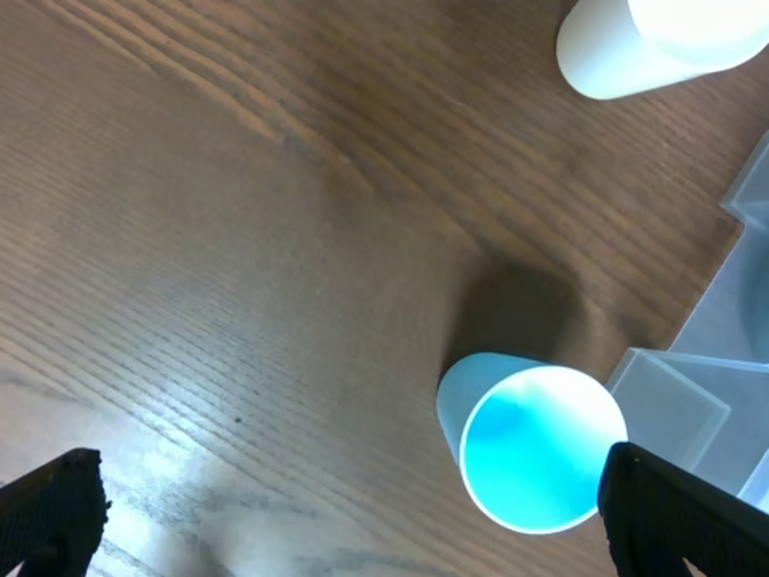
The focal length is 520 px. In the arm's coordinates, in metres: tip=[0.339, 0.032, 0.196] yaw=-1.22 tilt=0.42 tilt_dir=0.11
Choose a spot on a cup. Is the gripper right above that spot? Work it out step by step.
Cup: at (638, 45)
Going straight down, the gripper lands at: (301, 328)
Offset right in the image ≈ 0.143 m
Offset up in the image ≈ 0.133 m
Image right, in the arm's axes = (cos(yaw), sin(yaw)) = (cos(-1.22), sin(-1.22)) = (0.344, -0.939)
Image up, in the arm's axes = (-sin(yaw), cos(yaw)) = (0.939, 0.344)
Move = offset right * image right + offset up * image up = 0.143 * (0.344, -0.939) + 0.133 * (0.939, 0.344) = (0.174, -0.089) m
Goal = tip + move = (0.339, 0.032) + (0.174, -0.089) = (0.513, -0.057) m
Length of the move = sqrt(0.174^2 + (-0.089)^2) = 0.195 m
Lined up (within 0.02 m)? 0.195 >= 0.02, so no
